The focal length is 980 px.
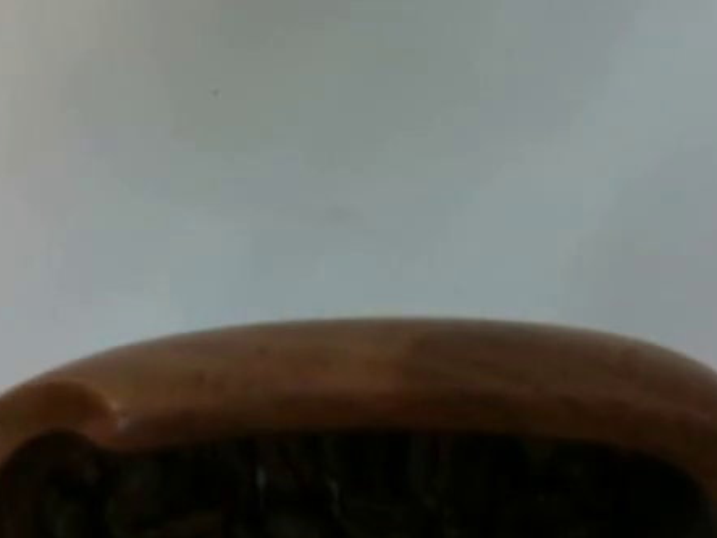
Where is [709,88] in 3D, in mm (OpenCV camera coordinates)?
(121, -62, 342)

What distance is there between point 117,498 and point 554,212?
0.777ft

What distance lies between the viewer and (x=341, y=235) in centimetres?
32.6

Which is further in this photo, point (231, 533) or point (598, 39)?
point (598, 39)

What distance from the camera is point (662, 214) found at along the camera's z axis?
34.4 cm

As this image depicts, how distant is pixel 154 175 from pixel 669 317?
184mm

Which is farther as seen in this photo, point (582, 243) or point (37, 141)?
point (582, 243)

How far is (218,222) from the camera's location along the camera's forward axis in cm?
31.8

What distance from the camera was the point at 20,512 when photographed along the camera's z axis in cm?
12.4

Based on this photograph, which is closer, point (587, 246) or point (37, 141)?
point (37, 141)

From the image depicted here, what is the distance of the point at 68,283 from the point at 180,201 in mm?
44

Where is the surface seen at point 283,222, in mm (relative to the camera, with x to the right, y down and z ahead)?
(-25, -15, 322)

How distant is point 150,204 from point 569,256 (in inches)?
5.60

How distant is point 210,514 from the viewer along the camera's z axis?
0.423ft

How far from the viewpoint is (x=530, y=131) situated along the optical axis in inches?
13.10

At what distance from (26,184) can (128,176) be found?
0.031 meters

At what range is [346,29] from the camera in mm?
318

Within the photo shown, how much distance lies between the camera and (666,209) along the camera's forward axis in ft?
1.129

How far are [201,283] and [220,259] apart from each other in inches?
0.40

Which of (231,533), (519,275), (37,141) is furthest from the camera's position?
(519,275)

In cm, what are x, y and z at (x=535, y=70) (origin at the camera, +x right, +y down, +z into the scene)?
(5.9, -6.7, 33.1)

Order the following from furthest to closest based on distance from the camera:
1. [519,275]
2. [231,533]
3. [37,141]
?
1. [519,275]
2. [37,141]
3. [231,533]

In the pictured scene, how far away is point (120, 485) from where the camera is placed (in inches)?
5.01
